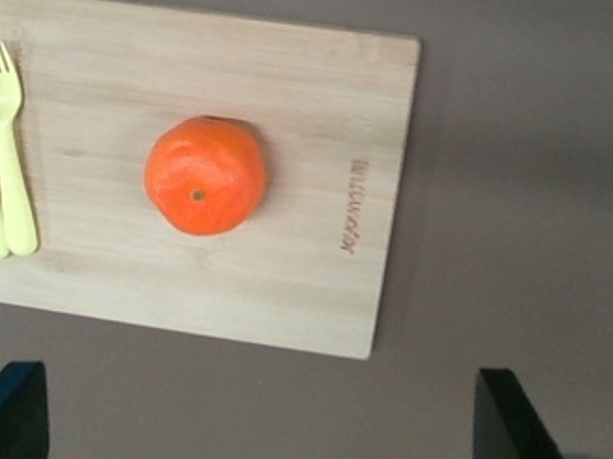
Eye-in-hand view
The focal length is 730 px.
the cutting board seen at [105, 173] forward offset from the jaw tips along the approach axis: 13.5 in
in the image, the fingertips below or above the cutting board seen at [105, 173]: below
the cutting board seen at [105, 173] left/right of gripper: left
